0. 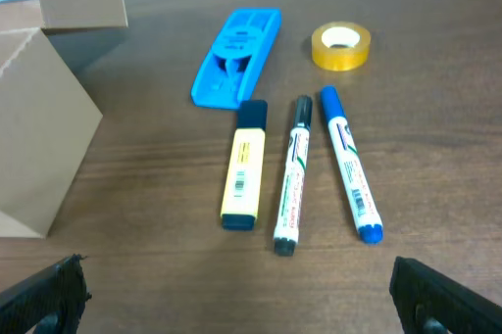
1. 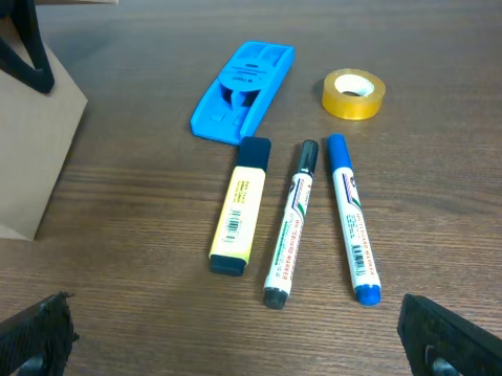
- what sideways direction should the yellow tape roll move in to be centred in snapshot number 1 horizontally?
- left
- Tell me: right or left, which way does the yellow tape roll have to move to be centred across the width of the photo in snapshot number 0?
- left
